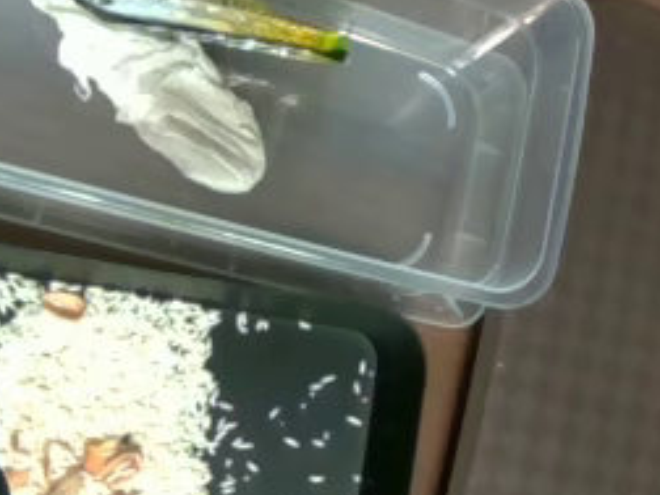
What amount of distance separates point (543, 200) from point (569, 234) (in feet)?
0.367

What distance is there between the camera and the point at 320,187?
1.298 ft

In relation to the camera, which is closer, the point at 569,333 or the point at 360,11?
the point at 360,11

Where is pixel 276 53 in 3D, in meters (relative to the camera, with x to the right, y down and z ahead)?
(-0.023, -0.086, 0.376)

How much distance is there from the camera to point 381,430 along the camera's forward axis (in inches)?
15.49

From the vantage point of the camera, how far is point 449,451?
0.403 metres

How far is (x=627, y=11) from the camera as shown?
44.7 centimetres

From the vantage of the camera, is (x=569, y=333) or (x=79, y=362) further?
(x=569, y=333)

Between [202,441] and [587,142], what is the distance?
0.788 feet

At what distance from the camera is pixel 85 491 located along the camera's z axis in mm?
360

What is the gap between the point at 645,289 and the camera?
433mm

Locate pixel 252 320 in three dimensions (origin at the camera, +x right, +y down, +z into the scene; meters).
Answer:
(-0.033, 0.032, 0.385)

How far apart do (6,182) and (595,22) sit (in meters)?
0.306

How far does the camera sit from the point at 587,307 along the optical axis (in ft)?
1.392

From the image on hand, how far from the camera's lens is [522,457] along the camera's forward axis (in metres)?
0.408

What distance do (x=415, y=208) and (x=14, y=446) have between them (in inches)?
7.88

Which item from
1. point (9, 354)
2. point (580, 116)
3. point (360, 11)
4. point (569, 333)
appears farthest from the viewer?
point (569, 333)

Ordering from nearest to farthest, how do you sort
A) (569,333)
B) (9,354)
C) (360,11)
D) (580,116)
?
(580,116)
(9,354)
(360,11)
(569,333)

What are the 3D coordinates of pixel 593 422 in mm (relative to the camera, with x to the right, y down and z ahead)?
(131, 86, 419)

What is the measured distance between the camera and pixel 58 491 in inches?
14.07

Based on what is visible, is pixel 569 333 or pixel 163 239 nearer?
pixel 163 239

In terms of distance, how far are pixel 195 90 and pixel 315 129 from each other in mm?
62

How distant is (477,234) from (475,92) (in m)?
0.071
